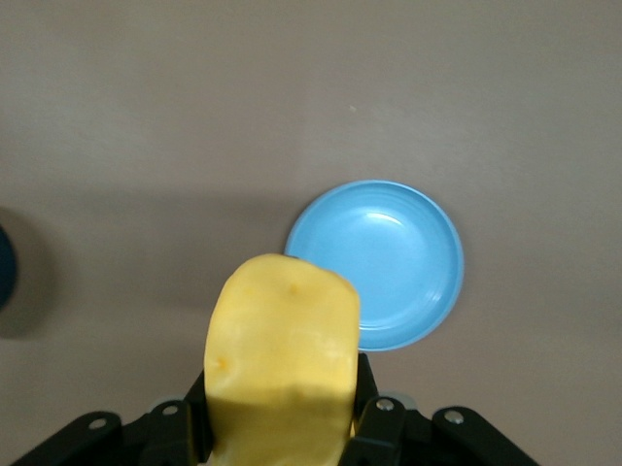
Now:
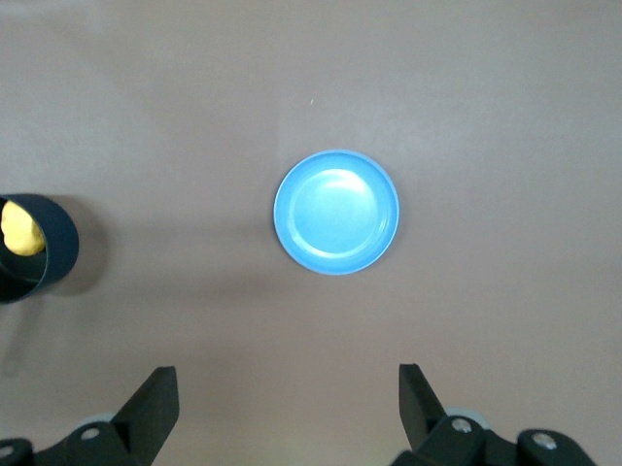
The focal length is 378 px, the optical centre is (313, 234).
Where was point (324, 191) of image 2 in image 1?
[358, 233]
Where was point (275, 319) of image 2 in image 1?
hidden
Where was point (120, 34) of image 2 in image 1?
out of view
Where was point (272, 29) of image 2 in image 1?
[307, 1]
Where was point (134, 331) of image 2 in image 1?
[88, 390]
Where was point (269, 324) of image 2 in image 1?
hidden
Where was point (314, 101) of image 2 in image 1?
[356, 107]
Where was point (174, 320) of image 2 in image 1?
[141, 383]
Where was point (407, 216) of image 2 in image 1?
[470, 278]
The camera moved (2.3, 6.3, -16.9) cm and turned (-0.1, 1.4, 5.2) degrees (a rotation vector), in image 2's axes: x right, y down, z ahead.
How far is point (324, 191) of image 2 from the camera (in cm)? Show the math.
Match in image 1: (358, 233)
Lens distortion: small
Corrected for the turn = (358, 233) rotated by (0.1, -1.4, -5.2) degrees = (348, 229)
Shift in y = 229 - 191 = 38 px
Pixels from centre = 229 - 234 = -5 px
Depth = (focal length * move down - pixels from centre * move ahead) / shift = (378 * 6.3 - (-5) * (-16.9)) / 38 = (2381.4 - 84.5) / 38 = 2296.9 / 38 = 60.4 cm
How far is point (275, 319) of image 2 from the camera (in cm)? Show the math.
Match in image 1: hidden, so can't triangulate
Estimated depth ~ 64.7 cm
